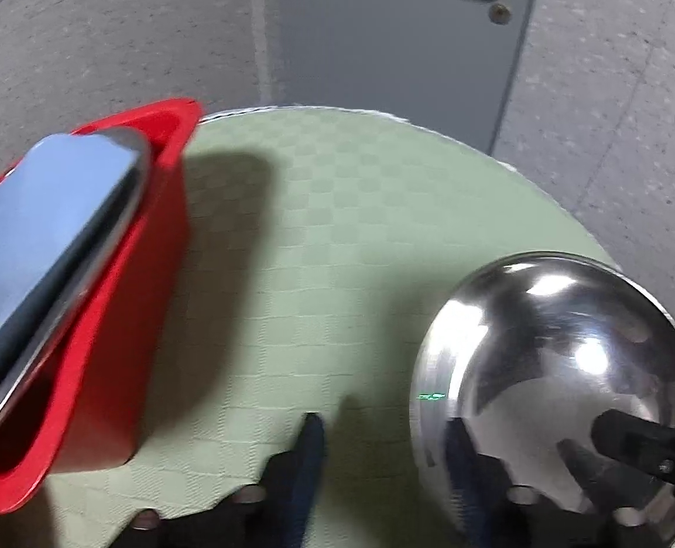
In this image, the depth of the point at <330, 493> is roughly 5 inches.
The point at <129, 187> is at a depth of 5 inches.
The distance between the camera and the point at <585, 89> comes out to 21 inches.
The distance between the camera and the point at <254, 264> comes out to 8 inches.
Relative to the camera, the point at <333, 230> sits at a depth of 8 inches.
The point at <221, 247> has a depth from the camera of 8 inches.
